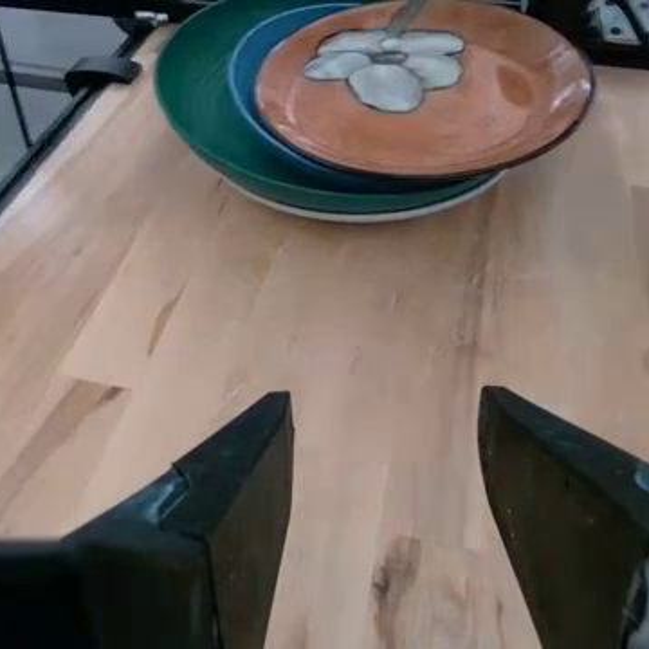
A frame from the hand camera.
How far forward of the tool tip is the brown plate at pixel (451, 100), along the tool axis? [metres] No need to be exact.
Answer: 0.29 m.
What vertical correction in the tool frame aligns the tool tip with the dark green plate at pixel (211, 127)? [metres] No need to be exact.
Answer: The gripper's vertical error to the dark green plate at pixel (211, 127), expressed in its own frame, is 0.04 m up.
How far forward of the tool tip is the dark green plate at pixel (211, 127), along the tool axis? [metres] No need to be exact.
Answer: 0.30 m.
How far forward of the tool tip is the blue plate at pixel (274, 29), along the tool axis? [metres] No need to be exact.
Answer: 0.36 m.
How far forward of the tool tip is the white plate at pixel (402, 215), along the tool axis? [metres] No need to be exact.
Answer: 0.25 m.
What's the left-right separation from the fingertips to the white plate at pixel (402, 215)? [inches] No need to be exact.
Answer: Best guess: 1 in right.
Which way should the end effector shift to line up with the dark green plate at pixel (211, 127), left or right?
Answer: For the dark green plate at pixel (211, 127), it's left.
